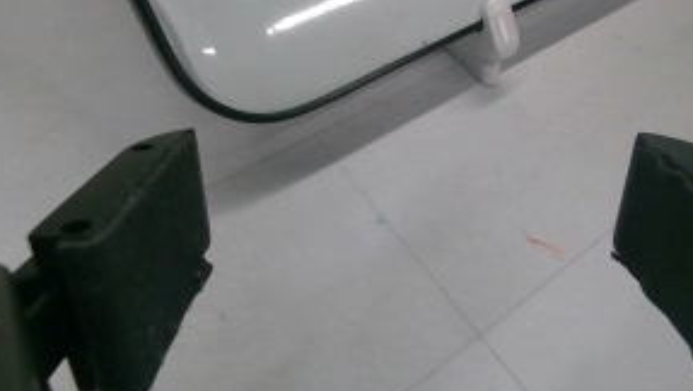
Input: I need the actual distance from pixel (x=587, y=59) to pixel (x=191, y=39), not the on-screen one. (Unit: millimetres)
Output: Close to 173 mm.
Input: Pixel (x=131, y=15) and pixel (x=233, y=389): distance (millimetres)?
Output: Roughly 162 mm in a straight line.
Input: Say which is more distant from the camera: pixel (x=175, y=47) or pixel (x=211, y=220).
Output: The farther one is pixel (x=211, y=220).
